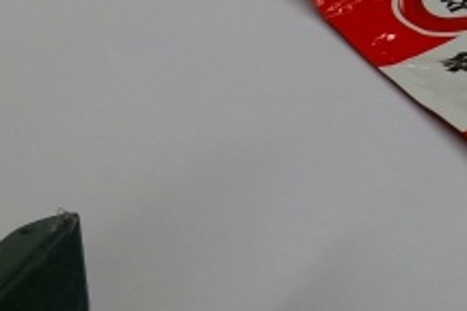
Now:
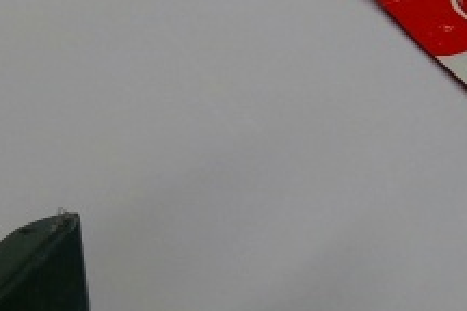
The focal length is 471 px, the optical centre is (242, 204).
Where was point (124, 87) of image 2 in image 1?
[70, 123]
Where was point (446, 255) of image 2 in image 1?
[391, 272]
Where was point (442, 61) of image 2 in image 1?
[385, 71]
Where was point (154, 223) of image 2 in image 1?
[102, 262]
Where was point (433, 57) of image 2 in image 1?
[376, 67]
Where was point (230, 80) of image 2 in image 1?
[176, 108]
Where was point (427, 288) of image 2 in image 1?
[372, 307]
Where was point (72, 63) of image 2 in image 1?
[18, 102]
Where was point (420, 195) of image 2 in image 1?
[365, 211]
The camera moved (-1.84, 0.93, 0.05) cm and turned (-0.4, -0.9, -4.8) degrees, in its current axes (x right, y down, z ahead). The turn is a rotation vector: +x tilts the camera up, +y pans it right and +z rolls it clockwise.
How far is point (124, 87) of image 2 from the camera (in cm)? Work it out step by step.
Same point in image 1: (70, 123)
Lens distortion: small
With the camera's turn undone = (70, 123) rotated by (0.4, 0.9, 4.8) degrees = (86, 106)
Disparity in x = 86 - 124 = -38 px
Pixels from centre = 86 - 242 = -156 px
Depth = (focal length × move right - pixels from centre × move ahead) / disparity = (471 × (-1.84) - (-156) × 0.05) / (-38) = (-866.64 - (-7.8)) / (-38) = -858.84 / (-38) = 22.6 cm
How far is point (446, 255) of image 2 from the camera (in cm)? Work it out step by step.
Same point in image 1: (391, 272)
Lens distortion: small
With the camera's turn undone = (391, 272) rotated by (0.4, 0.9, 4.8) degrees = (393, 282)
Disparity in x = 393 - 446 = -53 px
Pixels from centre = 393 - 242 = 151 px
Depth = (focal length × move right - pixels from centre × move ahead) / disparity = (471 × (-1.84) - 151 × 0.05) / (-53) = (-866.64 - 7.55) / (-53) = -874.19 / (-53) = 16.5 cm
